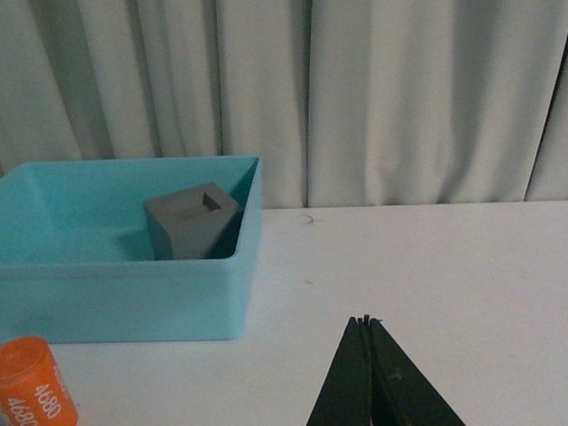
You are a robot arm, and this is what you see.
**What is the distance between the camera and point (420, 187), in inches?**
The depth is 26.8 in.

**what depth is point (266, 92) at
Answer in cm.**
Around 60.4 cm.

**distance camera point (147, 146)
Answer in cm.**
Maybe 64.3 cm.

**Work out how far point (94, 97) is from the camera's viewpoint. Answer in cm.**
That's 62.6 cm.

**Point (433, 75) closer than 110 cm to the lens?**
Yes

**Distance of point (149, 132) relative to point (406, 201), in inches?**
Best guess: 14.9 in.

